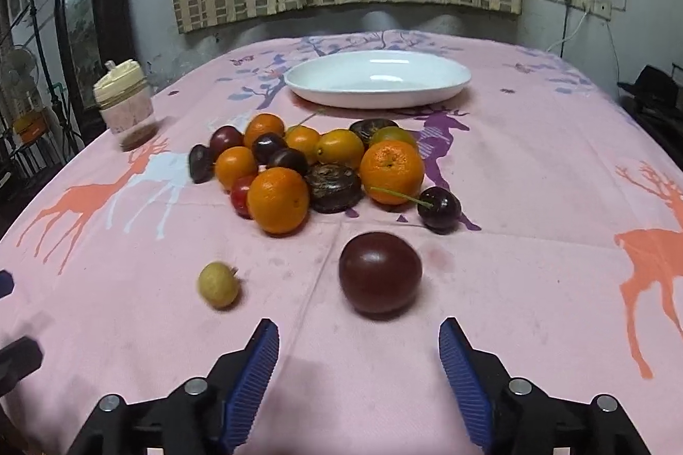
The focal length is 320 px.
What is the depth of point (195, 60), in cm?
113.3
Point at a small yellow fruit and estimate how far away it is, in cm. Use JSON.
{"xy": [218, 285], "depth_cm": 16.1}
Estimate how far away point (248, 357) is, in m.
0.089
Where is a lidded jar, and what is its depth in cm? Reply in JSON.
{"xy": [124, 107], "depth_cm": 31.4}
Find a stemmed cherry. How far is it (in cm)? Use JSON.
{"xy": [440, 207], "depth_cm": 19.3}
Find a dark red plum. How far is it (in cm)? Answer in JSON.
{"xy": [379, 273], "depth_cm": 14.5}
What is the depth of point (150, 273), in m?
0.189
